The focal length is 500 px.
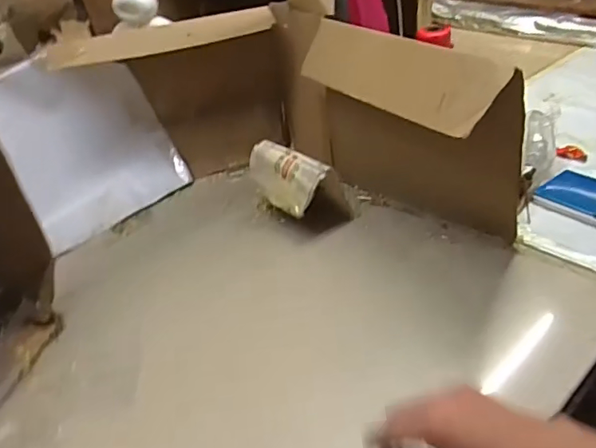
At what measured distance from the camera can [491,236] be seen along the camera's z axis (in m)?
0.727

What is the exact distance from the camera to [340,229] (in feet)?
2.573

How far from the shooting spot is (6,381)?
0.606m

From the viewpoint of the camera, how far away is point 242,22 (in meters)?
0.877

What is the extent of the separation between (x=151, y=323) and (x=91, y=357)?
0.078m

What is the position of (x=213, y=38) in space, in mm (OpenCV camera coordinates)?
(-139, -306, 873)

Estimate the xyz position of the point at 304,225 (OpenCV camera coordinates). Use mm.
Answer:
(12, 4, 813)

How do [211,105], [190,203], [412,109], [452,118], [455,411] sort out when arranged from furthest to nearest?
[211,105], [190,203], [412,109], [452,118], [455,411]

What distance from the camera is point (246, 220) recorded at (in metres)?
0.850

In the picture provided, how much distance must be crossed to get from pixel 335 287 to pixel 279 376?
147 mm

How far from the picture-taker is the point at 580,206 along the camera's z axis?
759 mm

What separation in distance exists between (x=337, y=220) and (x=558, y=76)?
0.706 meters

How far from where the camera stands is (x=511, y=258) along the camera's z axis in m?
0.686

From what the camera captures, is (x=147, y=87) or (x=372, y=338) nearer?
(x=372, y=338)

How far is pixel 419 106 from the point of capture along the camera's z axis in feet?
2.023

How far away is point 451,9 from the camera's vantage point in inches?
70.00

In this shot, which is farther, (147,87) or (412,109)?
(147,87)

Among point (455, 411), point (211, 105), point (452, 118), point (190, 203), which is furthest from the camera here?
point (211, 105)

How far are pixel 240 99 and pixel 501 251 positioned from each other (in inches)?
23.39

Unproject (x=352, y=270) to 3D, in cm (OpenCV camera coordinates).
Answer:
(7.6, 6.5, 69.0)

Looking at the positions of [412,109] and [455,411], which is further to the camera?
[412,109]

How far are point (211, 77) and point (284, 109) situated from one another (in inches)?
5.97

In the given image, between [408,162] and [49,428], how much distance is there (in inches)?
24.53
